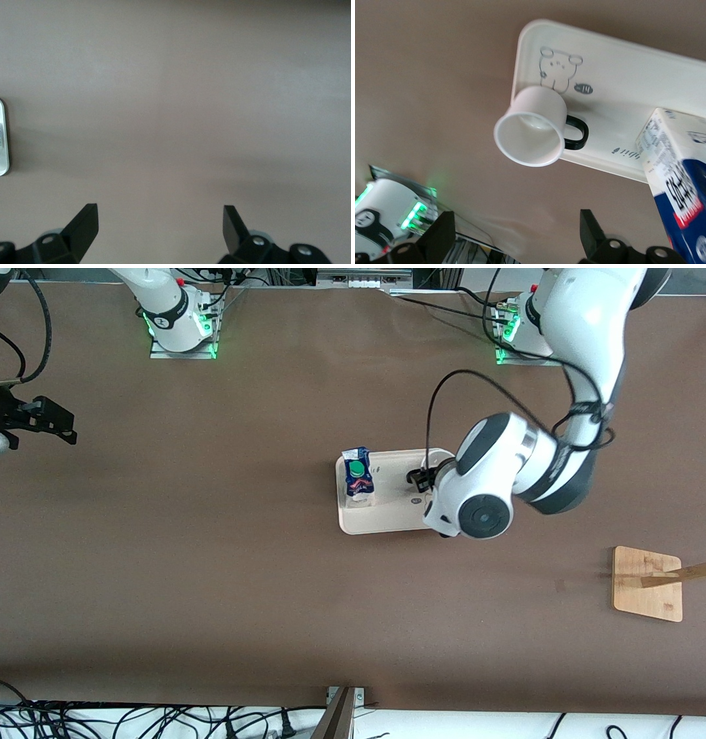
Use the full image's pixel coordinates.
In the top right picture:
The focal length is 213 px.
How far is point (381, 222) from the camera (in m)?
0.53
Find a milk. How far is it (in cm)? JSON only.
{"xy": [678, 176], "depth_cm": 22.8}
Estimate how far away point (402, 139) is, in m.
0.48
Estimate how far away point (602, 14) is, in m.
0.25
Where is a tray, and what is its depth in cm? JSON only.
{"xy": [612, 82], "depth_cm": 29.7}
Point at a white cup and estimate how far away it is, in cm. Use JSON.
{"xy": [536, 129], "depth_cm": 37.6}
